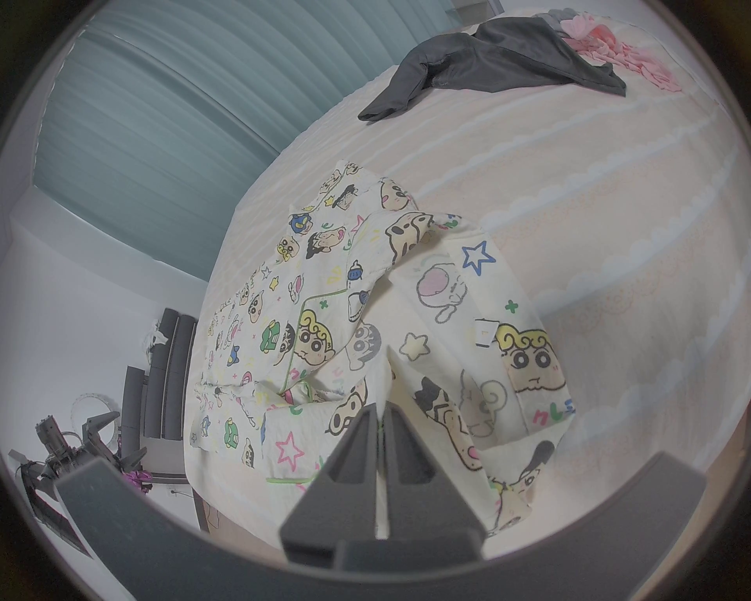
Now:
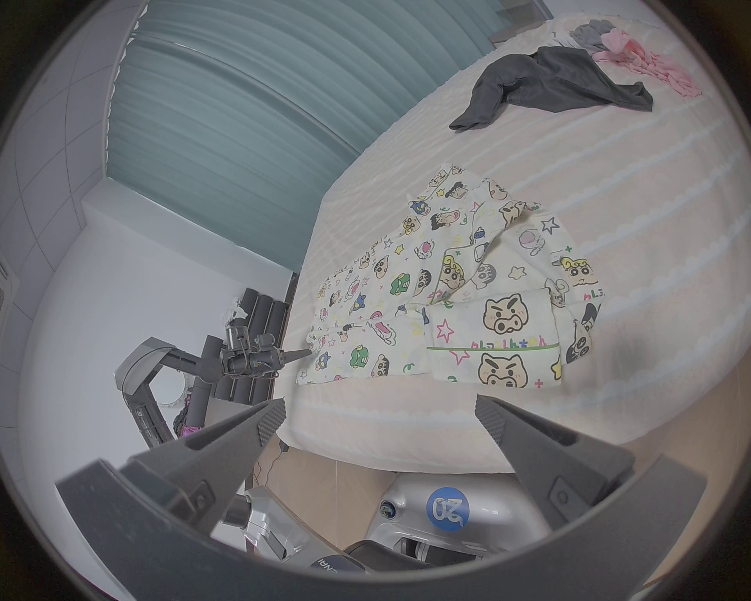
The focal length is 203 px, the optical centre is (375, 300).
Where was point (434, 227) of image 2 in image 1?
[309, 253]
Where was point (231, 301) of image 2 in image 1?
[150, 325]
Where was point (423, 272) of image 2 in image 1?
[287, 328]
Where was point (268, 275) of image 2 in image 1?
[188, 291]
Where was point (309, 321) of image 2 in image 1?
[201, 364]
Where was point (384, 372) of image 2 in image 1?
[250, 464]
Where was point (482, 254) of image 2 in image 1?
[359, 308]
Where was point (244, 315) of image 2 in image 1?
[164, 340]
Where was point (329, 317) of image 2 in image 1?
[213, 365]
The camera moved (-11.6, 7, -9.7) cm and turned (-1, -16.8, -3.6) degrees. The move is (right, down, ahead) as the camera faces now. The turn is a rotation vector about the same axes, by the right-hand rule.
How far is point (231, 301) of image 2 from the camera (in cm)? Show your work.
Match in image 1: (150, 325)
Lens distortion: too large to triangulate
Depth ~ 190.4 cm
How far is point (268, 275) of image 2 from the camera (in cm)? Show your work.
Match in image 1: (188, 291)
Lens distortion: too large to triangulate
Depth ~ 229.4 cm
